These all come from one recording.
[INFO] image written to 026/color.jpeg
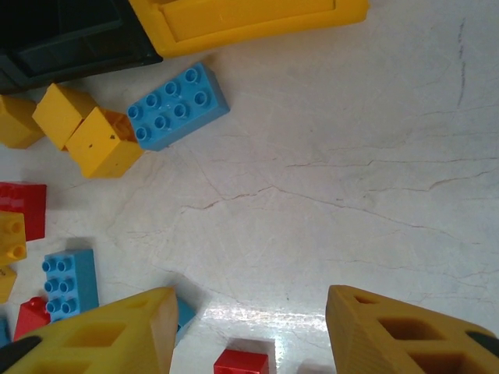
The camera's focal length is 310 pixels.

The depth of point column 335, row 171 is 7 inches.
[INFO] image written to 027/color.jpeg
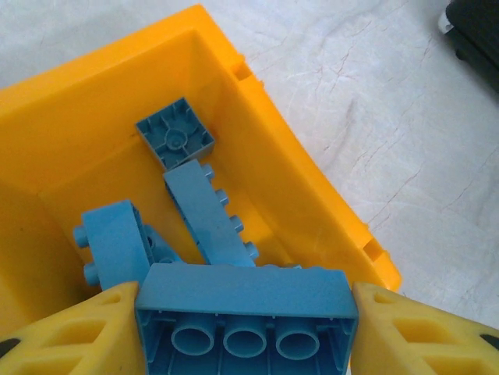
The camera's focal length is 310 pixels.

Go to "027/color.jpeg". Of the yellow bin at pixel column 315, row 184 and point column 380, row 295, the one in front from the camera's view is point column 380, row 295.
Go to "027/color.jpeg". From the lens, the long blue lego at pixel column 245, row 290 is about 3 inches away.
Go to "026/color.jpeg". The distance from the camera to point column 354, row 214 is 7 inches.
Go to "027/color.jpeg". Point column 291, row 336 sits 4 inches from the camera.
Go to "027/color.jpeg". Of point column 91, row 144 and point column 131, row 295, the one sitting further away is point column 91, row 144.
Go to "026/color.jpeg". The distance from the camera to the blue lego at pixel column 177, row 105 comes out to 8 inches.
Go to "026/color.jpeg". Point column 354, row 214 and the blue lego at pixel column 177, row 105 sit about 5 inches from each other.
